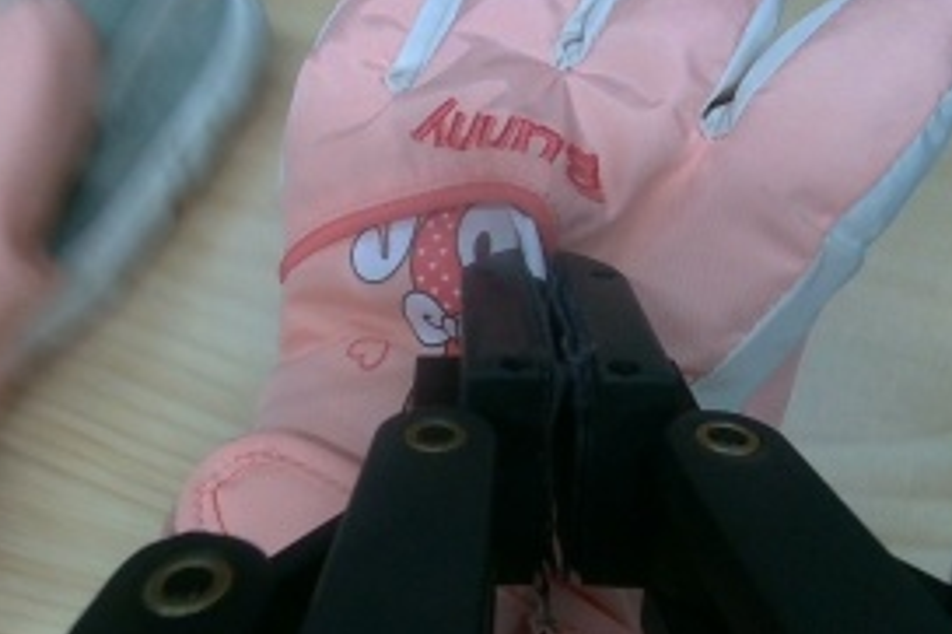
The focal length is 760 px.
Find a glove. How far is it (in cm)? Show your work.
Position in the image: (558, 99)
Edge pixels: (288, 144), (827, 295)
Size in pixels = √((827 - 288)² + (295 - 144)²) = 560 px
True size ≈ 10.9 cm
Distance from the camera = focal length × true size / size in pixels = 760 × 10.9 / 560 = 14.8 cm
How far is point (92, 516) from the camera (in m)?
0.18
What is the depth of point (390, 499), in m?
0.06
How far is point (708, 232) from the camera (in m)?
0.13
